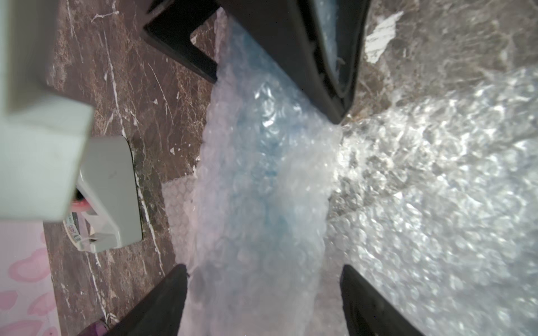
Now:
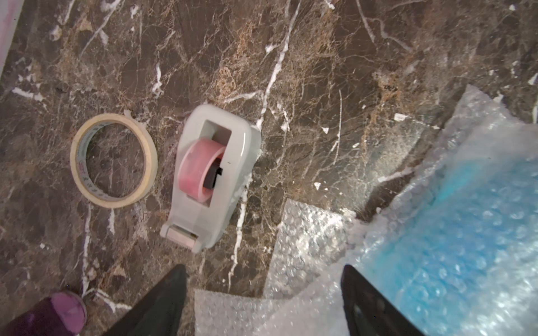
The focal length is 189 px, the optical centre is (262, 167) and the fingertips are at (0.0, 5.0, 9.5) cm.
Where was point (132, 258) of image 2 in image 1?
[114, 280]
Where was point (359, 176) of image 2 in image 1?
[193, 119]
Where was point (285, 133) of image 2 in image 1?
[137, 126]
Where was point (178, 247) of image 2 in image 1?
[128, 259]
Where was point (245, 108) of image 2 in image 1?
[113, 128]
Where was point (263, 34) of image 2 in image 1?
[99, 70]
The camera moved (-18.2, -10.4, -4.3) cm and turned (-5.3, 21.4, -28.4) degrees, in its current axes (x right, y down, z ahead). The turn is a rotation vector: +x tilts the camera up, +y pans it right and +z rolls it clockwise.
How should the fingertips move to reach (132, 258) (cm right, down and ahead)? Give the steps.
Match in image 1: (114, 280)
Lens distortion: small
Without the rotation = (114, 280) rotated by (5.3, -21.4, 28.4) degrees = (-110, 166)
Disparity in x = -110 - 132 = -242 px
Pixels from centre = -110 - 262 = -372 px
Depth = (focal length * move right - pixels from centre * move ahead) / disparity = (189 * (-18.2) - (-372) * (-4.3)) / (-242) = (-3439.8 - 1599.6) / (-242) = -5039.4 / (-242) = 20.8 cm
Right of the camera ~ -14.3 cm
Down from the camera ~ 9.3 cm
Offset = (right, down, depth) - fingertips = (-14.3, 9.3, 20.8) - (0.0, 5.0, 9.5) = (-14.3, 4.3, 11.3) cm
Is that point where the fingertips would close? no
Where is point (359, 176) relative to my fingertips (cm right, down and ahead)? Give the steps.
Match in image 1: (193, 119)
Lens distortion: small
Without the rotation = (193, 119) rotated by (5.3, -21.4, 28.4) degrees = (142, 33)
Disparity in x = 142 - 359 = -217 px
Pixels from centre = 142 - 262 = -120 px
Depth = (focal length * move right - pixels from centre * move ahead) / disparity = (189 * (-18.2) - (-120) * (-4.3)) / (-217) = (-3439.8 - 516) / (-217) = -3955.8 / (-217) = 18.2 cm
Right of the camera = (x - centre x) * depth / focal length = (359 - 262) * 18.2 / 189 = 9.3 cm
Down from the camera = (y - centre y) * depth / focal length = (176 - 167) * 18.2 / 189 = 0.9 cm
Offset = (right, down, depth) - fingertips = (9.3, 0.9, 18.2) - (0.0, 5.0, 9.5) = (9.3, -4.1, 8.7) cm
Is that point where the fingertips would close? no
